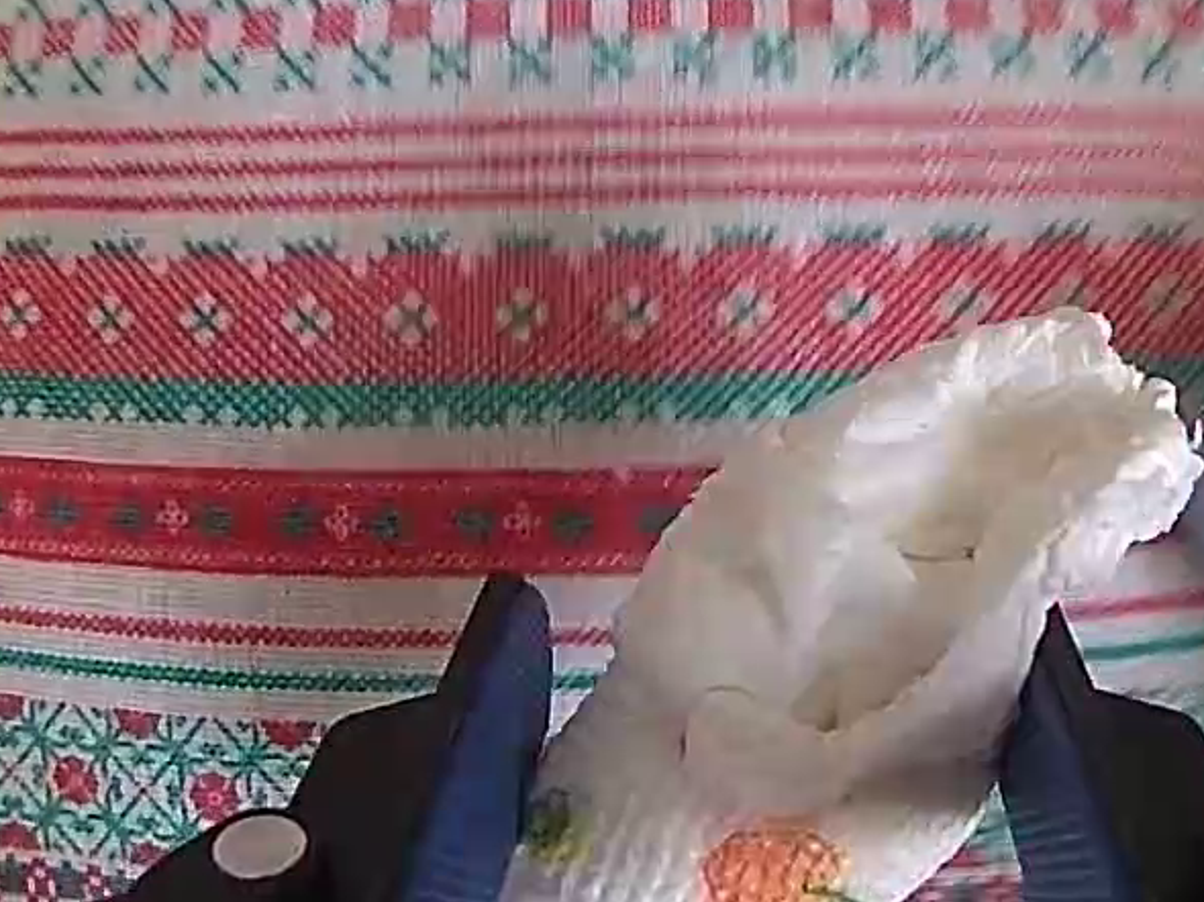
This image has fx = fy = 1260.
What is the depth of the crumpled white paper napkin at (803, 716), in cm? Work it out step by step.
Physical span ≈ 3.7 cm
Edge pixels: (627, 602), (971, 826)
Span in pixels = √((971 − 627)² + (826 − 602)²) = 411 px
Depth = focal length × physical span / span in pixels = 1260 × 3.7 / 411 = 11.3 cm
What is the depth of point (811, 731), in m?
0.101
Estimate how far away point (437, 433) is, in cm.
15.2
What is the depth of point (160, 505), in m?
0.147
